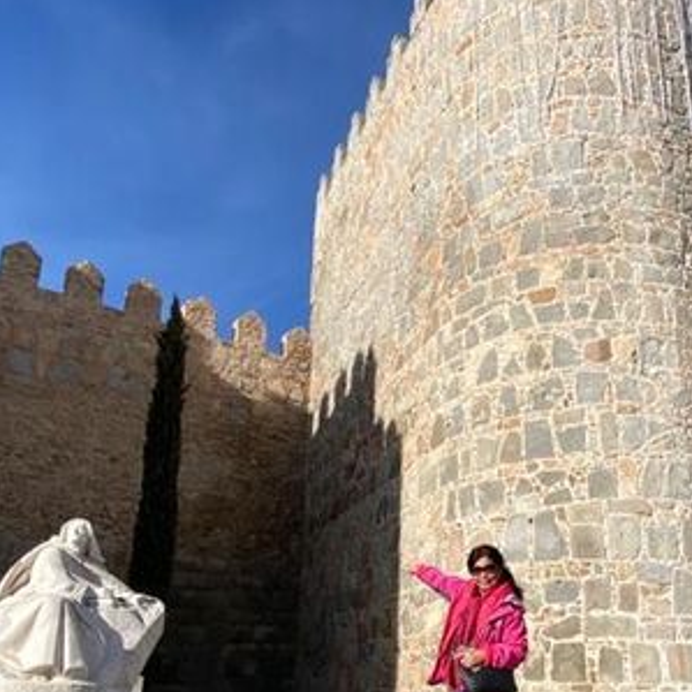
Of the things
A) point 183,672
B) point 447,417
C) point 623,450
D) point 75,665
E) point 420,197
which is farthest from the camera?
point 183,672

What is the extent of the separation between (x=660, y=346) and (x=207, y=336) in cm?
1133

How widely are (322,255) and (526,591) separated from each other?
39.5 feet

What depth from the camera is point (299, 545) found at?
17.6 meters

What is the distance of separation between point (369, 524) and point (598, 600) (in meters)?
5.20

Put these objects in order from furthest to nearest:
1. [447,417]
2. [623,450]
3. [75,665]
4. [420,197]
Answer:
[420,197], [447,417], [623,450], [75,665]

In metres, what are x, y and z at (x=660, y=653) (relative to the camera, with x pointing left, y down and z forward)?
(-3.13, 3.04, 8.04)

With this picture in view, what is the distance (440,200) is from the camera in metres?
12.4

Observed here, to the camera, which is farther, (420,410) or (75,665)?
(420,410)

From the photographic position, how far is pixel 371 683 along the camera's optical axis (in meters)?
11.5

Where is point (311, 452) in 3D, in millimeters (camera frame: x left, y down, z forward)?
(681, 2187, 17375)

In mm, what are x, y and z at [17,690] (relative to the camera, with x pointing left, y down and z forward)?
(2261, 2380, 5815)

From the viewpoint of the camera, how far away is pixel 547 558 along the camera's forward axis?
8787 millimetres

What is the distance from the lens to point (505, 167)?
1126 cm

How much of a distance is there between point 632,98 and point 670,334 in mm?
3209

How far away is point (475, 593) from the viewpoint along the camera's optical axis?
4185 millimetres

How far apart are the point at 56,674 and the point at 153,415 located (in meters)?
11.1

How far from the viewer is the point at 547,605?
28.0ft

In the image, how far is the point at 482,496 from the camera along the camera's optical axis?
9642 millimetres

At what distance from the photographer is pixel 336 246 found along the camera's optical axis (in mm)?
18551

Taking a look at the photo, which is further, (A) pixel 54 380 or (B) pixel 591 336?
(A) pixel 54 380

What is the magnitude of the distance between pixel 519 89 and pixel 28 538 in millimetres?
11155
